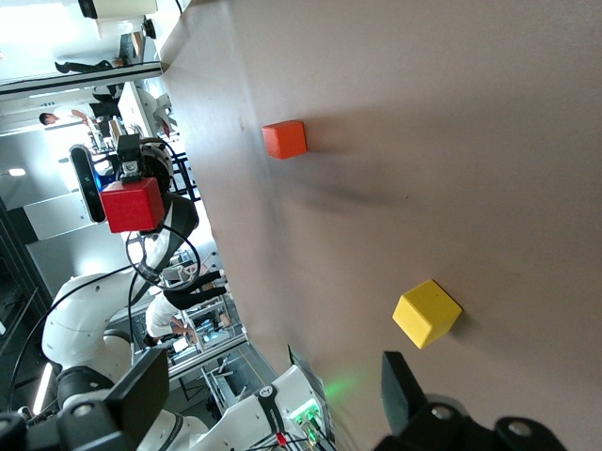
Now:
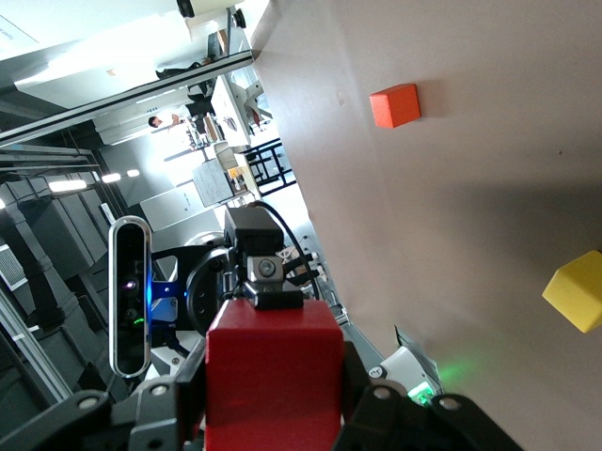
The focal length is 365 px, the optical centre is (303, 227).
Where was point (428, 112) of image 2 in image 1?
[314, 147]
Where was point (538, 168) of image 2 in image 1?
[392, 208]
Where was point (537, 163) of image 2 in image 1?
[392, 203]
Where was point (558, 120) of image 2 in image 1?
[404, 170]
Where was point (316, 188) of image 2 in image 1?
[219, 207]
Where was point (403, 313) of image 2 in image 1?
[295, 332]
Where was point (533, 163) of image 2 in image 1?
[389, 203]
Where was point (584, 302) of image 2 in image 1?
[419, 323]
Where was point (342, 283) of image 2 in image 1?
[242, 302]
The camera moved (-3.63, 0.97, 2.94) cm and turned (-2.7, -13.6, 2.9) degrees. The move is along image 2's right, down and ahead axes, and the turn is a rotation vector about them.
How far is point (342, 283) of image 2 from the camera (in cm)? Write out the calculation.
In image 1: (242, 302)
Lens distortion: small
With the camera's turn undone = (242, 302) rotated by (2.7, 13.6, -2.9) degrees = (333, 284)
Parallax in x = 333 - 342 = -9 px, too small to triangulate
Depth ~ 147.2 cm
